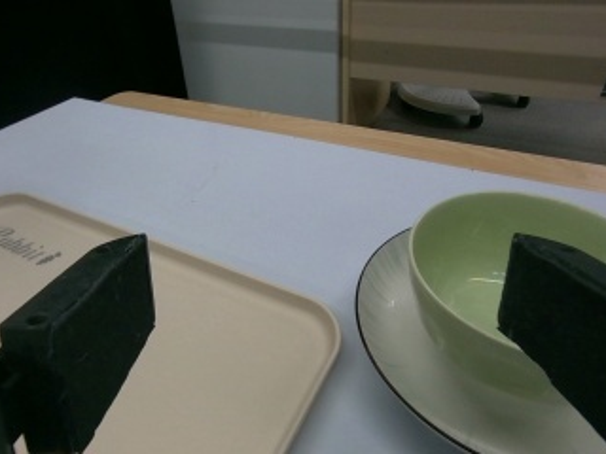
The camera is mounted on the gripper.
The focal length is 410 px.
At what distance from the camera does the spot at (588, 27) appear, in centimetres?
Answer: Approximately 108.2cm.
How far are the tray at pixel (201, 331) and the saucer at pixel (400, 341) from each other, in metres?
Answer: Approximately 0.124m.
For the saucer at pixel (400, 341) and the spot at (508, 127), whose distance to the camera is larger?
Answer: The spot at (508, 127).
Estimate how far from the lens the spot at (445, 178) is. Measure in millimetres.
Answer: Approximately 398mm.
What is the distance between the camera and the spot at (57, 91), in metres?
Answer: Approximately 1.118m.
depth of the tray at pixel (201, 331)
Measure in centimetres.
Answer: Approximately 26.2cm.
